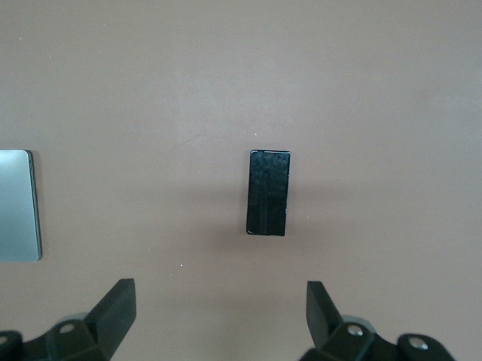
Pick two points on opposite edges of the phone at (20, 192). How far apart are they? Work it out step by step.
Actual size ≈ 21.2 cm
Edges: (20, 150), (20, 261)
Size in pixels = 261 − 150 = 111 px
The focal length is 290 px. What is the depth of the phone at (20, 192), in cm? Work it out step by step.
Depth = focal length × actual size / size in pixels = 290 × 21.2 / 111 = 55.4 cm
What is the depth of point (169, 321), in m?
0.574
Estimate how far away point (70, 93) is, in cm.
51.4
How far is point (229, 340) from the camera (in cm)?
57.9
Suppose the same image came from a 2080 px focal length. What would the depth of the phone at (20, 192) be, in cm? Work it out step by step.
Depth = focal length × actual size / size in pixels = 2080 × 21.2 / 111 = 397.3 cm
